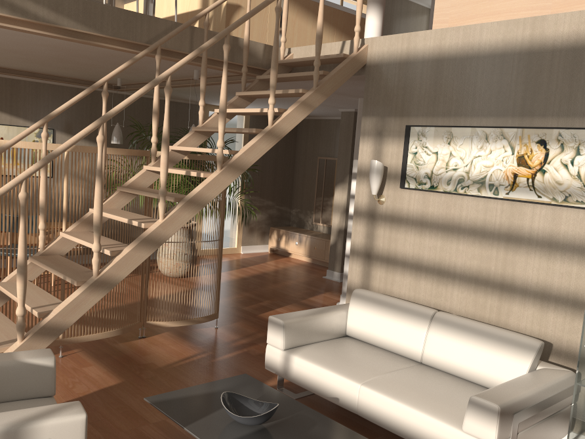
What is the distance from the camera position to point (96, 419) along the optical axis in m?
3.56

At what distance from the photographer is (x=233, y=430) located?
9.55ft

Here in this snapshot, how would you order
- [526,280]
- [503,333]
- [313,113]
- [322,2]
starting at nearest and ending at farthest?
[503,333]
[526,280]
[322,2]
[313,113]

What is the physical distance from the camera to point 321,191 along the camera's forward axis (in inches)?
392

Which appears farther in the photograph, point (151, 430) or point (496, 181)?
point (496, 181)

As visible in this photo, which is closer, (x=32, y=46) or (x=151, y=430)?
(x=151, y=430)

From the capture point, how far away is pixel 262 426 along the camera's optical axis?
297cm

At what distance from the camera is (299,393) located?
4160 millimetres

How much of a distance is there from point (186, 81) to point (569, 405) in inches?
205

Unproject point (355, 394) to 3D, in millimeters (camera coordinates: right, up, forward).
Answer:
(373, -1043, 3439)

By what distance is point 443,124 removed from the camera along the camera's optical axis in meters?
4.25

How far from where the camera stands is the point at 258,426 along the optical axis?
2.97 metres

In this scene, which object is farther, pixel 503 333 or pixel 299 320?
pixel 299 320

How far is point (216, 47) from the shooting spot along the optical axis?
5086 mm

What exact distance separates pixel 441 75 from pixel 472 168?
748 mm

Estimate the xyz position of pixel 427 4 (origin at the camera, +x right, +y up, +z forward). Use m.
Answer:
(2.84, 4.53, 12.24)

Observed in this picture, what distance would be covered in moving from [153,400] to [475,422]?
1702 mm

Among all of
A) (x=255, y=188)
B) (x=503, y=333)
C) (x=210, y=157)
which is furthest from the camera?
(x=255, y=188)

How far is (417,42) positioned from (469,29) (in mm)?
450

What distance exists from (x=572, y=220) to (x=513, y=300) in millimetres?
665

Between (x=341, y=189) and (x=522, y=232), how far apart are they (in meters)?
4.46

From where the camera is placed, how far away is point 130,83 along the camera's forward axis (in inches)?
302

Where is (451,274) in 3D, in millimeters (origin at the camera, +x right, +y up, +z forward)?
(1162, -403, 4215)
